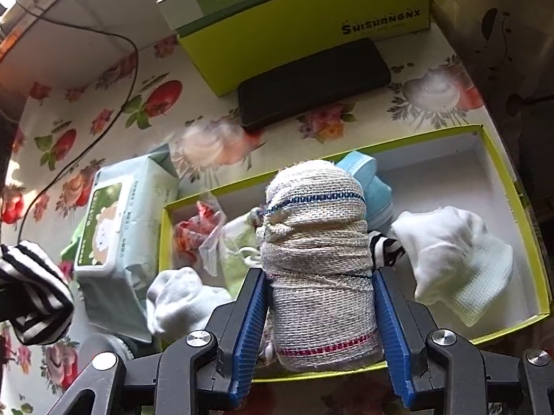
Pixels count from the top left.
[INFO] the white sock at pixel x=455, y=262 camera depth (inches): 7
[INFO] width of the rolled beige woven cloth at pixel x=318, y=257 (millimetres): 38
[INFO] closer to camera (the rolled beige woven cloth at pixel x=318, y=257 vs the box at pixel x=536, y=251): rolled beige woven cloth
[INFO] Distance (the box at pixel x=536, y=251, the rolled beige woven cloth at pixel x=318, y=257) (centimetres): 16
